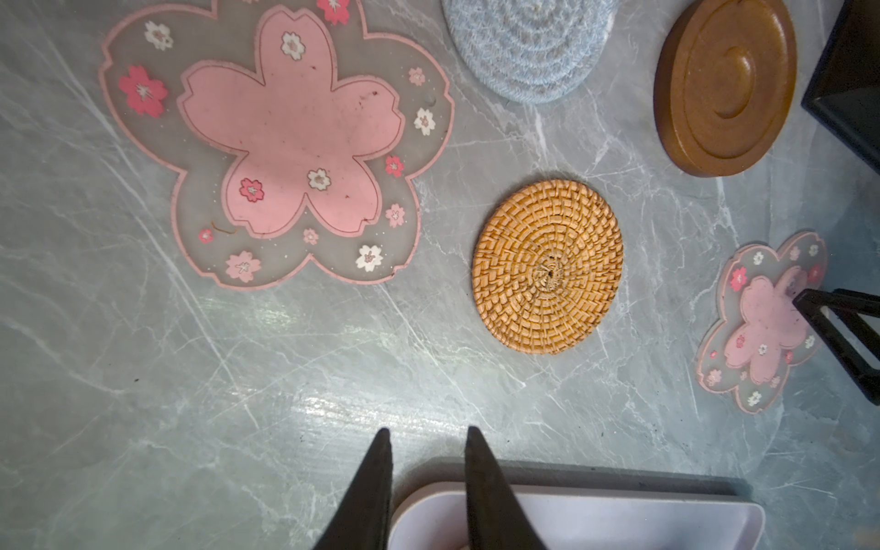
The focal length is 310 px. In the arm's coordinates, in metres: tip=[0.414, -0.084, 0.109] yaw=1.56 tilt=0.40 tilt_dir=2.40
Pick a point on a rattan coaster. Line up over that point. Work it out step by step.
Rattan coaster: pixel (548, 256)
Where the gripper would land: (389, 333)
Gap right in the image ≈ 0.101 m
Gap up in the image ≈ 0.039 m
Image right, in the arm's axes = (cos(yaw), sin(yaw)) = (cos(1.56), sin(1.56)) = (0.011, 1.000)
Image up, in the arm's axes = (-sin(yaw), cos(yaw)) = (-1.000, 0.011)
Move = gap right × image right + gap up × image up = 0.101 × (0.011, 1.000) + 0.039 × (-1.000, 0.011) = (-0.038, 0.101) m
Goal = tip + move = (0.414, -0.084) + (-0.038, 0.101) = (0.376, 0.017) m
Distance to move = √((-0.038)² + 0.101²) = 0.108 m
Lined up already (within 0.02 m)? 0.108 ≥ 0.02, so no
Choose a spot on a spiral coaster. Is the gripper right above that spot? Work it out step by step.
Spiral coaster: pixel (530, 46)
Where the gripper would land: (389, 333)
Gap right in the image ≈ 0.079 m
Gap up in the image ≈ 0.149 m
Image right, in the arm's axes = (cos(yaw), sin(yaw)) = (cos(1.56), sin(1.56)) = (0.011, 1.000)
Image up, in the arm's axes = (-sin(yaw), cos(yaw)) = (-1.000, 0.011)
Move = gap right × image right + gap up × image up = 0.079 × (0.011, 1.000) + 0.149 × (-1.000, 0.011) = (-0.148, 0.081) m
Goal = tip + move = (0.414, -0.084) + (-0.148, 0.081) = (0.266, -0.003) m
Distance to move = √((-0.148)² + 0.081²) = 0.169 m
Lined up (within 0.02 m)? 0.169 ≥ 0.02, so no
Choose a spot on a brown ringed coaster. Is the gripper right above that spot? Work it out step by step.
Brown ringed coaster: pixel (728, 56)
Where the gripper would land: (389, 333)
Gap right in the image ≈ 0.223 m
Gap up in the image ≈ 0.158 m
Image right, in the arm's axes = (cos(yaw), sin(yaw)) = (cos(1.56), sin(1.56)) = (0.011, 1.000)
Image up, in the arm's axes = (-sin(yaw), cos(yaw)) = (-1.000, 0.011)
Move = gap right × image right + gap up × image up = 0.223 × (0.011, 1.000) + 0.158 × (-1.000, 0.011) = (-0.156, 0.225) m
Goal = tip + move = (0.414, -0.084) + (-0.156, 0.225) = (0.258, 0.141) m
Distance to move = √((-0.156)² + 0.225²) = 0.274 m
Lined up (within 0.02 m)? 0.274 ≥ 0.02, so no
